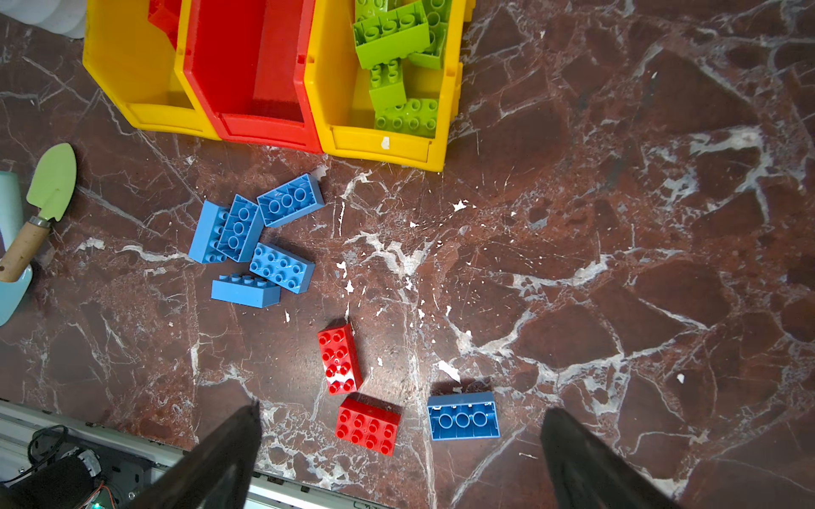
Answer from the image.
To stack the blue lego at (462,414) on top of the blue brick at (278,266), which way across the picture must the blue lego at (462,414) be moved, left or right?
Answer: left
If the gripper and the blue brick at (278,266) were listed in the camera's left-to-right order, would the blue brick at (278,266) come first?
Answer: yes
Cutting away the image from the bottom up, is the blue lego at (462,414) gone before the blue brick at (278,266)?
Answer: yes
Suppose the yellow bin at (128,59) gets flicked horizontally so it leaves the picture as soon as possible. Does it go right or left?
Answer: left
